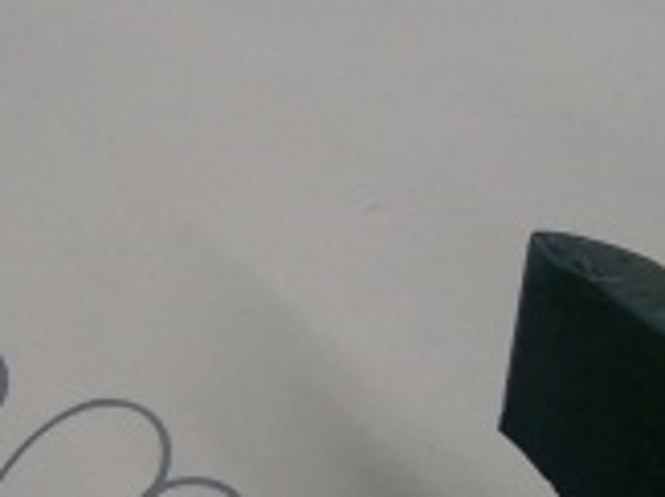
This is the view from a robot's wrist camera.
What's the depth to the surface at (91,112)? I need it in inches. 7.8in
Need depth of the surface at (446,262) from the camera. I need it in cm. 16.7cm
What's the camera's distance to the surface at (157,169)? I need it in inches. 7.3in
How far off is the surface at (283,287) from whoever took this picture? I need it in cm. 16.7cm
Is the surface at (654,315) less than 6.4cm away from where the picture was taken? No
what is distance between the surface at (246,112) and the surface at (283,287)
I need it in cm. 4.6cm
